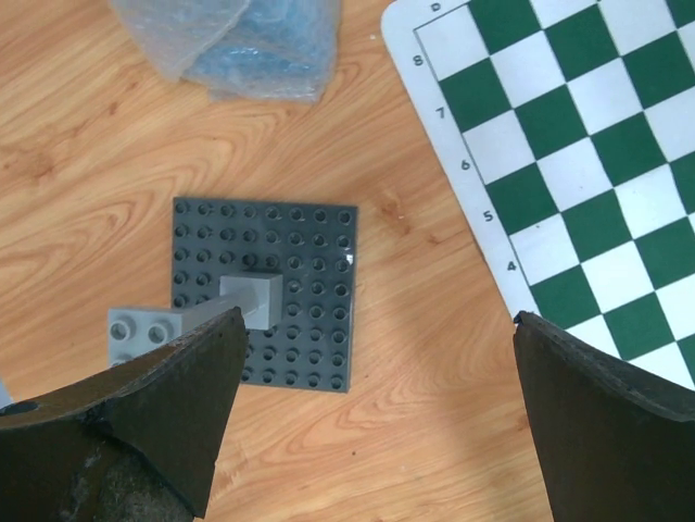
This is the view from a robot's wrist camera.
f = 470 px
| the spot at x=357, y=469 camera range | 13.2 in |
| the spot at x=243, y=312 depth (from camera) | 11.0 in |
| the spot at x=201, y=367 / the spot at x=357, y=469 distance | 10.2 in |
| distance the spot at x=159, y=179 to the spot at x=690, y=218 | 14.1 in |
